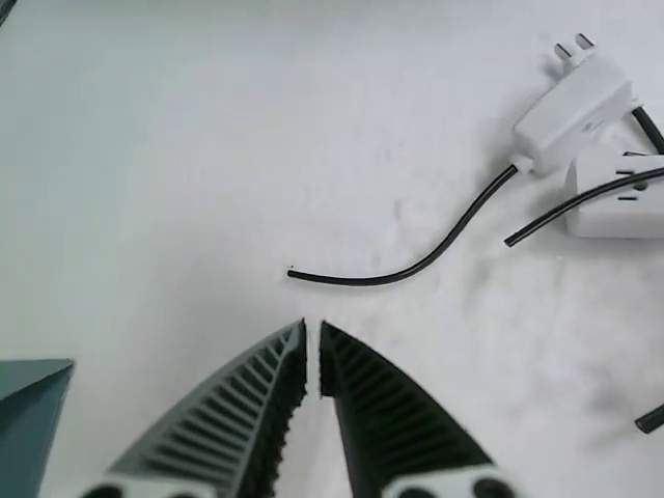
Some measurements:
From the white two-prong plug at (573, 104) to the spot at pixel (400, 205) it is 7.7 cm.
The estimated depth of the spot at pixel (223, 86) from the camera is 26.8 cm.
In camera coordinates, the white two-prong plug at (573, 104) has a depth of 18.3 cm.
